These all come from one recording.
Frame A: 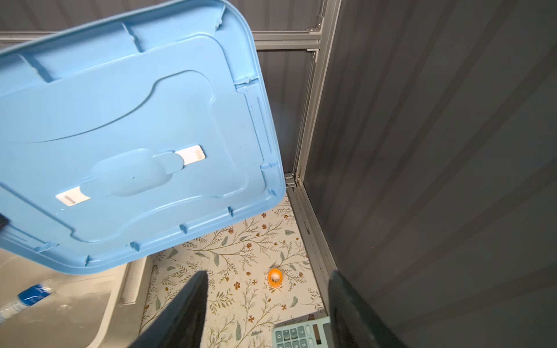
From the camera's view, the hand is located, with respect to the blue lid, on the right.
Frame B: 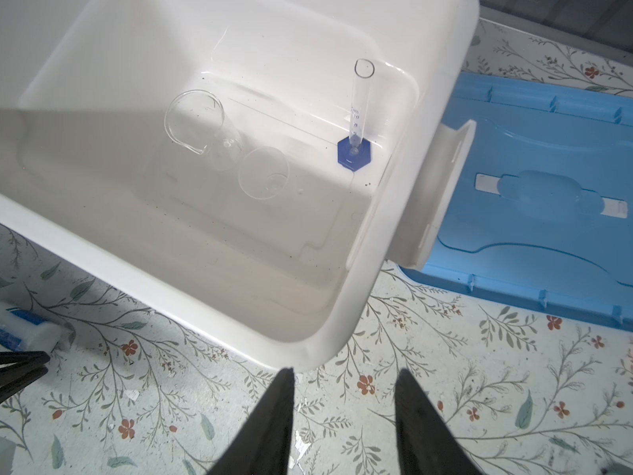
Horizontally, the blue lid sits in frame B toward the right.
